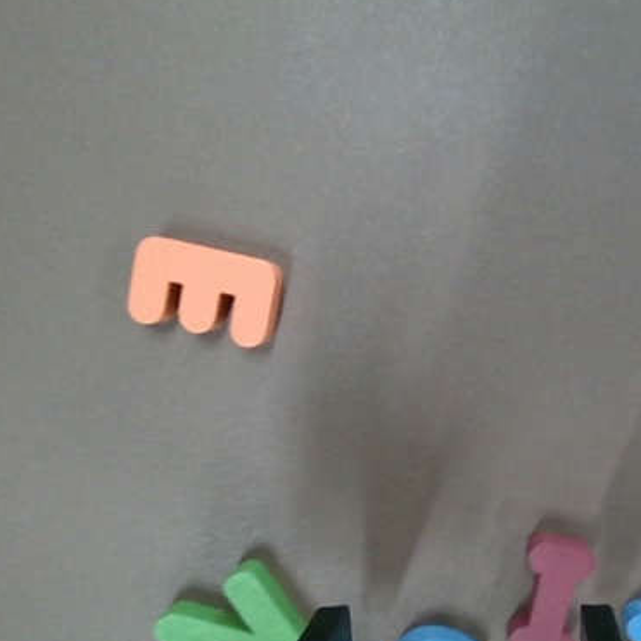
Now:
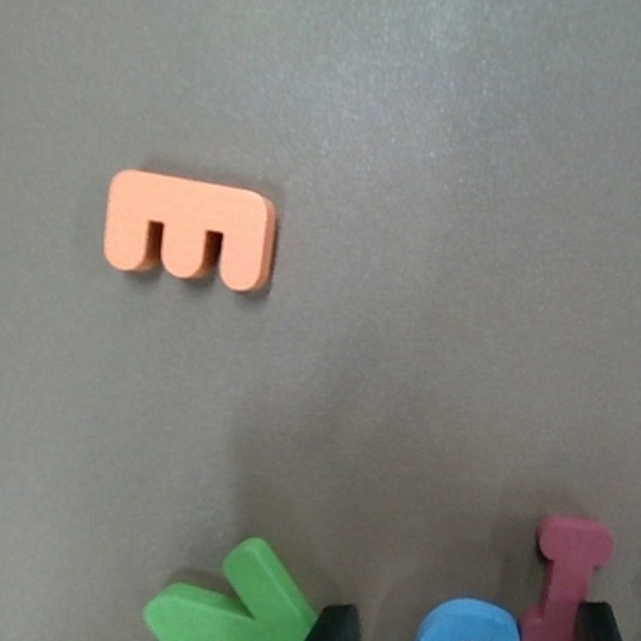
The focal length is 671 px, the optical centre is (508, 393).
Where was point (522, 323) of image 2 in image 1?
[499, 385]
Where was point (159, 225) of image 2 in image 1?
[178, 286]
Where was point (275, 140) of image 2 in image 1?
[285, 212]
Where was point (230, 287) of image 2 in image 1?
[239, 344]
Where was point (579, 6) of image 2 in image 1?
[565, 106]
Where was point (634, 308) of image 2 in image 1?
[600, 376]
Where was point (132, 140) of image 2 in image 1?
[156, 206]
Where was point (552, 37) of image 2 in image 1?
[539, 132]
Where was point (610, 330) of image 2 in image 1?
[578, 395]
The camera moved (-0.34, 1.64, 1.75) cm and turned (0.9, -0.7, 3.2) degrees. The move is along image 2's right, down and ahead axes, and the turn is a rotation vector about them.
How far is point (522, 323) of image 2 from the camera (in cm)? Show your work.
Same point in image 1: (499, 385)
Lens distortion: small
Corrected for the turn = (499, 385) rotated by (-0.9, 0.7, -3.2) degrees = (507, 396)
Shift in y = 396 − 323 = 73 px
Pixels from centre = 396 − 393 = 3 px
Depth = (focal length × move down − pixels from centre × move ahead) / shift = (671 × 1.64 − 3 × 1.75) / 73 = (1100.44 − 5.25) / 73 = 1095.19 / 73 = 15.0 cm
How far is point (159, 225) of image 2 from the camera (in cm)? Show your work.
Same point in image 1: (178, 286)
Lens distortion: small
Corrected for the turn = (178, 286) rotated by (-0.9, 0.7, -3.2) degrees = (184, 316)
Shift in y = 316 − 225 = 91 px
Pixels from centre = 316 − 393 = -77 px
Depth = (focal length × move down − pixels from centre × move ahead) / shift = (671 × 1.64 − (-77) × 1.75) / 91 = (1100.44 − (-134.75)) / 91 = 1235.19 / 91 = 13.6 cm
